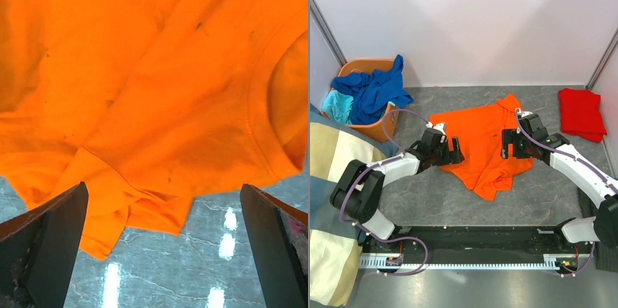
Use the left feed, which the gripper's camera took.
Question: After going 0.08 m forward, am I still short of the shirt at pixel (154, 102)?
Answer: Yes

